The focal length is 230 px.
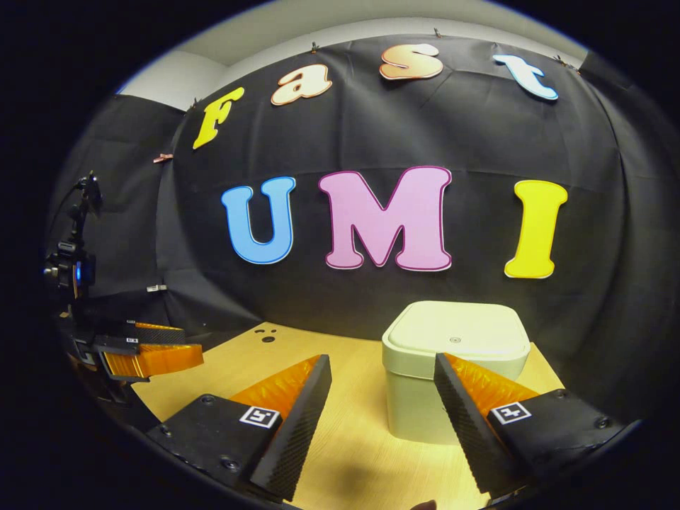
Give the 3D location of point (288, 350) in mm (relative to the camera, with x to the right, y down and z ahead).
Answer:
(-190, 369, 710)

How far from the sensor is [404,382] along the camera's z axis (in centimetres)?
25.2

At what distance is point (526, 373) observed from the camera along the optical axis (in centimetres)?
37.5

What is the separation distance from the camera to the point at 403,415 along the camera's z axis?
0.866 ft

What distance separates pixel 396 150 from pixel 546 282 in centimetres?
59.0

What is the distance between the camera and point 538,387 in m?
0.300

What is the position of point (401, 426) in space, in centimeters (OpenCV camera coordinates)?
(8.8, 33.4, 27.1)

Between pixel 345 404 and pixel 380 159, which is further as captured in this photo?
pixel 380 159

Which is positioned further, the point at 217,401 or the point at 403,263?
the point at 403,263

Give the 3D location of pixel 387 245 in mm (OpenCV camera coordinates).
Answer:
(124, -29, 592)

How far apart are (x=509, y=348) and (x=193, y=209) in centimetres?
109.2

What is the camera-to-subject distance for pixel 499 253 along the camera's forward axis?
1.567ft

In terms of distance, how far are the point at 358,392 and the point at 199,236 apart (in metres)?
0.873

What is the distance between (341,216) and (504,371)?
550 millimetres

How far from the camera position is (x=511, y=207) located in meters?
0.432

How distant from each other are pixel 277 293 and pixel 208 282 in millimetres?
382

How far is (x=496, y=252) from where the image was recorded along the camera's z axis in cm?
48.0

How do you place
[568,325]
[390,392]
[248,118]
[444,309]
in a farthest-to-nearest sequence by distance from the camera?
[248,118] → [568,325] → [444,309] → [390,392]

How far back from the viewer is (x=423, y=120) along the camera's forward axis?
469mm

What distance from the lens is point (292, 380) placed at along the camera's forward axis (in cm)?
10.8

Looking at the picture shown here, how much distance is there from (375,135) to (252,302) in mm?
805

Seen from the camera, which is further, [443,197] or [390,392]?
[443,197]

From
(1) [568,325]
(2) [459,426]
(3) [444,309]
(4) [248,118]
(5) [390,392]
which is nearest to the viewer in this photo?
(2) [459,426]
